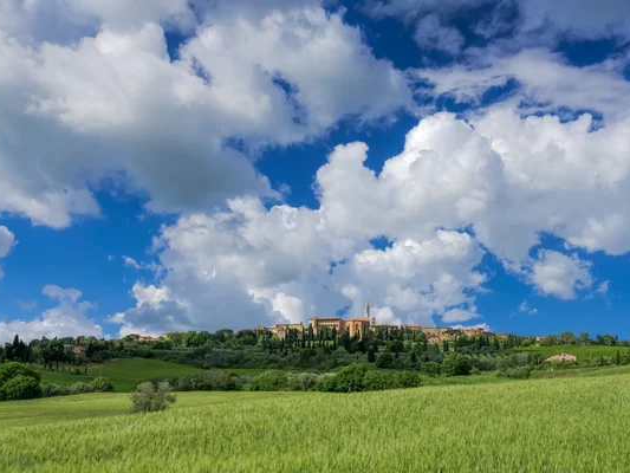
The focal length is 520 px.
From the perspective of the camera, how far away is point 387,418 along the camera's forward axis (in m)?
17.7

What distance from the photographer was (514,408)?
20376 mm

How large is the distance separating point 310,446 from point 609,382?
99.9 ft

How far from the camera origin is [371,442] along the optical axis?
11.5 metres

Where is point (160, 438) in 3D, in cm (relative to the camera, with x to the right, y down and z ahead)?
(-407, 531, 1371)

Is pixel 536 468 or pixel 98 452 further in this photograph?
pixel 98 452

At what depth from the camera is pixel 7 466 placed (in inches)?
418

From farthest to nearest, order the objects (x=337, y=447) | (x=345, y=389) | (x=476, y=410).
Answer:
(x=345, y=389) > (x=476, y=410) > (x=337, y=447)

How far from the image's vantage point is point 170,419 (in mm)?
17864

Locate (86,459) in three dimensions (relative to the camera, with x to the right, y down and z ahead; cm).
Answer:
(-485, 475, 1111)

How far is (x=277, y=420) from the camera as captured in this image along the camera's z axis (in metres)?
17.3

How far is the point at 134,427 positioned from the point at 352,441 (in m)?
7.68

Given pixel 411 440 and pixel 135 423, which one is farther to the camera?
pixel 135 423

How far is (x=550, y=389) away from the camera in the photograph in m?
28.9

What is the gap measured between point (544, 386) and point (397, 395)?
11.9 m

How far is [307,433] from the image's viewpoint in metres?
14.2

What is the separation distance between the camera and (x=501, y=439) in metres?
12.2

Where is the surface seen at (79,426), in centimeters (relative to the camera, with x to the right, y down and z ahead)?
(-779, 629, 1729)

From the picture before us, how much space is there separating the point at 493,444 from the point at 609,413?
32.4 ft

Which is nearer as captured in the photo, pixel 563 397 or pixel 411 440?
pixel 411 440

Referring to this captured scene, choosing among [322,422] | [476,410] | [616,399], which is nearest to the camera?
[322,422]

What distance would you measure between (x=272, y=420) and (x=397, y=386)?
5293 cm

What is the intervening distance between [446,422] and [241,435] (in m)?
6.33
